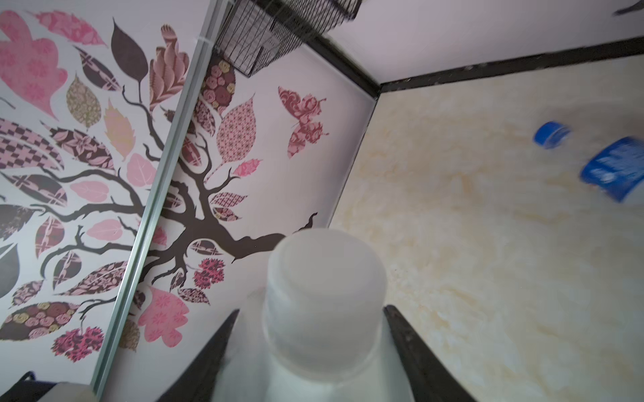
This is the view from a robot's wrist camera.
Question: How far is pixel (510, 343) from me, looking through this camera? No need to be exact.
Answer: 0.30m

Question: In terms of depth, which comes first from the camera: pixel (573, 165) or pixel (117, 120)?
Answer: Pixel (573, 165)

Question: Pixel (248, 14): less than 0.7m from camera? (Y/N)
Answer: Y

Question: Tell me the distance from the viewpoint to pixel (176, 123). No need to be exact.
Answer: 0.47m

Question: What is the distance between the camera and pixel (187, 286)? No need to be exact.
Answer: 0.59m

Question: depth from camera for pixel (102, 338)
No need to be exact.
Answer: 0.53m

